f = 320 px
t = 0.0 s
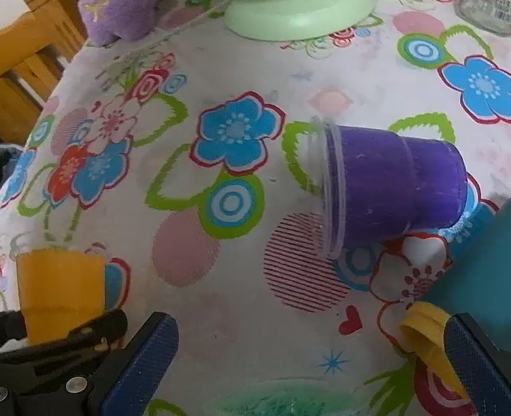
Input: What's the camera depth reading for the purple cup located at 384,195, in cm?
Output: 13.8 centimeters
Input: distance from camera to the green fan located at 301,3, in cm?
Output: 28.9 centimeters
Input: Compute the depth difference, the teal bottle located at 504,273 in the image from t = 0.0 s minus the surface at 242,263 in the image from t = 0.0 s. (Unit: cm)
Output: -9.2 centimeters
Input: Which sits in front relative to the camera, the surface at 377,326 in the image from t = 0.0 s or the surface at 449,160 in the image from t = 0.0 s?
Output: the surface at 449,160 in the image from t = 0.0 s
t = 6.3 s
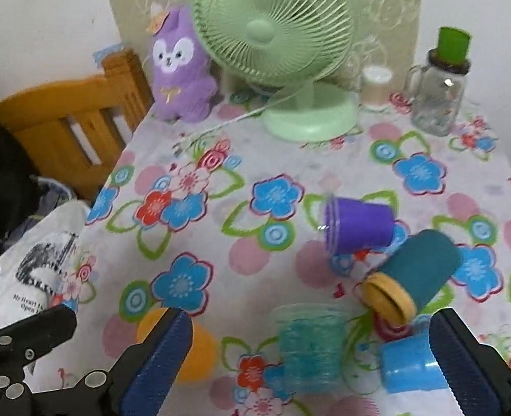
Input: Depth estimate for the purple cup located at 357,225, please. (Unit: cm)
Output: 33.6 centimeters
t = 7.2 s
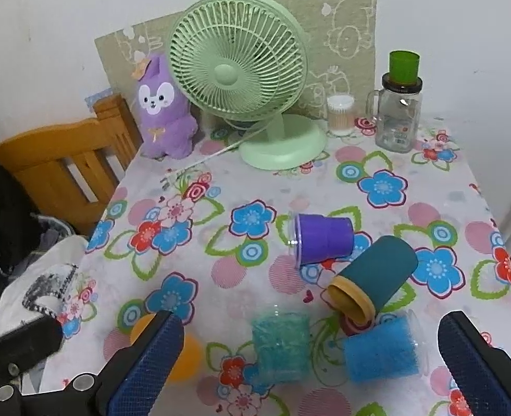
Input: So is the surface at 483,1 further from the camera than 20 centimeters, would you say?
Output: yes
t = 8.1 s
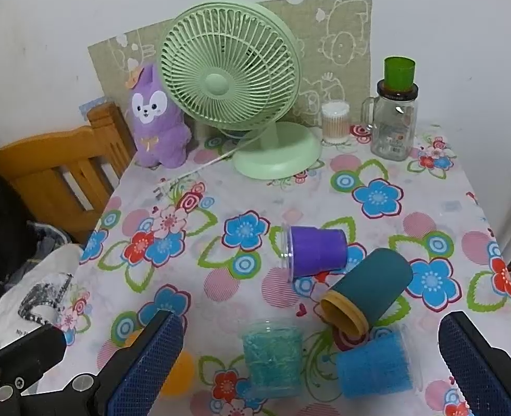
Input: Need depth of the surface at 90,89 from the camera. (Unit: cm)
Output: 67.3 centimeters
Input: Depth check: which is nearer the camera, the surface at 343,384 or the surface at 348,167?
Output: the surface at 343,384
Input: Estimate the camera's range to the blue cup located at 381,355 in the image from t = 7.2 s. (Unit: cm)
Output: 27.4 centimeters
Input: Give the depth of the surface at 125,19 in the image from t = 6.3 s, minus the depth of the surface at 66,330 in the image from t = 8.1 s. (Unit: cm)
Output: 11.5 centimeters
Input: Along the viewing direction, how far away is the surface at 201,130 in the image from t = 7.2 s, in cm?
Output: 74.9 centimeters
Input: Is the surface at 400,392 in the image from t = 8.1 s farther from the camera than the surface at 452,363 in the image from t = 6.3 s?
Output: yes
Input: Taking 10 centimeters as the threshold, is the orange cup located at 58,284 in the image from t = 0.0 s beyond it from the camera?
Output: yes
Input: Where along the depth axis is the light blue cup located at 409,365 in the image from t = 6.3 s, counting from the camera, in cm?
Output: 23.8 centimeters
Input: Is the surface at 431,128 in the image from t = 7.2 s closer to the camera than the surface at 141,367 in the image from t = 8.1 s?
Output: no
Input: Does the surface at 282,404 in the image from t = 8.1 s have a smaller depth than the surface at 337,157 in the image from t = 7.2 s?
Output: yes
